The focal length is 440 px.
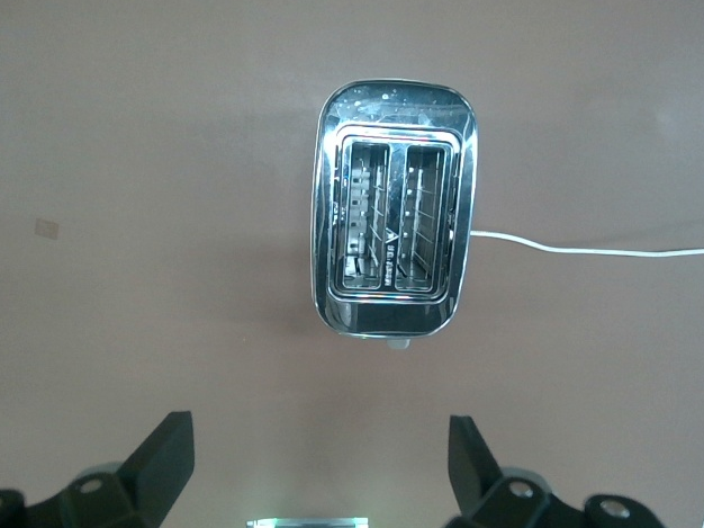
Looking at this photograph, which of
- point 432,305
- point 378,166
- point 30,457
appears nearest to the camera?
point 432,305

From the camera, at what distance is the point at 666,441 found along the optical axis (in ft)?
2.29

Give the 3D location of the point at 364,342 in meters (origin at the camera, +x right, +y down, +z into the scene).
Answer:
(0.019, 0.116, 0.640)

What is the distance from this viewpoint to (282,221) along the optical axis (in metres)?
0.60

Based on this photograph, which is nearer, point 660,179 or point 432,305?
point 432,305

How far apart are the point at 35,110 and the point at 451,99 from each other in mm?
521

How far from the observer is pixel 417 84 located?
0.40 m

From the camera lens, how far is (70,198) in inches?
22.74

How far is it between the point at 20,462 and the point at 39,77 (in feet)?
1.82

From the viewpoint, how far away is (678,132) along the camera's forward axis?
0.59m

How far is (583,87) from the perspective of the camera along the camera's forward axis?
577 mm

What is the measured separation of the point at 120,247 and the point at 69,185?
0.10 metres

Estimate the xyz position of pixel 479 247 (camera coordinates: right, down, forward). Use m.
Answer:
(0.181, -0.024, 0.617)

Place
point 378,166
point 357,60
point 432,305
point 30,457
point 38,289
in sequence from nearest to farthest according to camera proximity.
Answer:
point 432,305 → point 378,166 → point 357,60 → point 38,289 → point 30,457

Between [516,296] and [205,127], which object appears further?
[516,296]

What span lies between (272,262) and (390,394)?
0.27 metres

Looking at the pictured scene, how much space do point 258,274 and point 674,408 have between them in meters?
0.69

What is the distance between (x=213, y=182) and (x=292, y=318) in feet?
0.71

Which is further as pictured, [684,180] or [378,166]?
[684,180]

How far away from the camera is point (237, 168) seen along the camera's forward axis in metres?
0.58

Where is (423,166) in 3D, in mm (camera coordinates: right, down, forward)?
(73, -100, 446)

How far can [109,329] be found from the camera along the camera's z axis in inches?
24.30

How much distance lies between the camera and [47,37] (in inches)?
21.17
